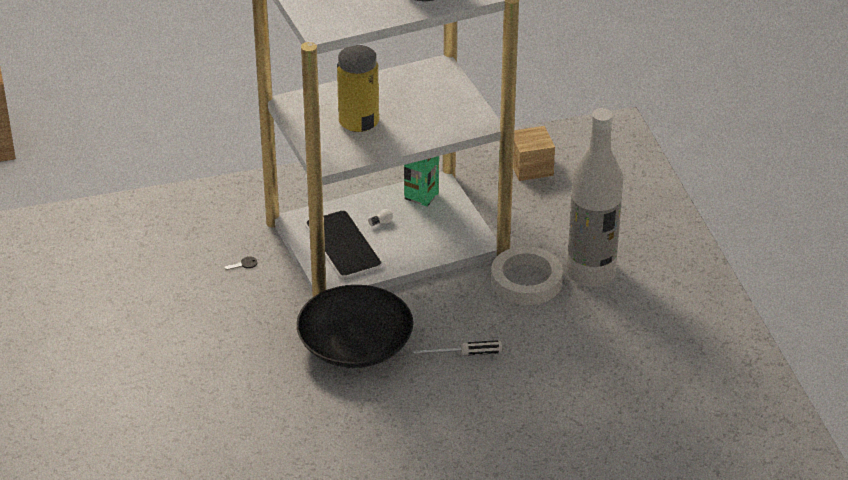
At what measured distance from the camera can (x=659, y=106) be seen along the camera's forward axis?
4.78 meters

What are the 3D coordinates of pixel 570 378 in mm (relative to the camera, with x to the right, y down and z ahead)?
(214, 202, 2979)

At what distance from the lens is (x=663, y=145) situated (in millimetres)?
4660

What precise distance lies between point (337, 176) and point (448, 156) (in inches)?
15.11

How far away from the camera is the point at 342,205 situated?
325.9 centimetres

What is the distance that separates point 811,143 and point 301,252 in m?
1.86

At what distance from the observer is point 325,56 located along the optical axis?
493.0 centimetres

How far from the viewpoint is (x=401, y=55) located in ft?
16.18

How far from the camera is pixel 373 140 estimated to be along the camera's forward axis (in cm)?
301.0

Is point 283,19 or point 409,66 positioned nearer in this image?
point 409,66

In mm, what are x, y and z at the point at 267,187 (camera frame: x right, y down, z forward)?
(-245, -82, 3191)

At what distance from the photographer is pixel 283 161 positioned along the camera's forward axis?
15.135 ft

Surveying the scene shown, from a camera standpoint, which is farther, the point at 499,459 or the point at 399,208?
the point at 399,208

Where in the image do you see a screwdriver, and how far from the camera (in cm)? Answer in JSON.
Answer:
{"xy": [470, 348], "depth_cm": 300.3}

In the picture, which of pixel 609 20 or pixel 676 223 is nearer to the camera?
pixel 676 223

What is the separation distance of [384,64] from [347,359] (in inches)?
78.45

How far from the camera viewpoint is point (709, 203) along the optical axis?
449.9 cm

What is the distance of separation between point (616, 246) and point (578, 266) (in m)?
0.07
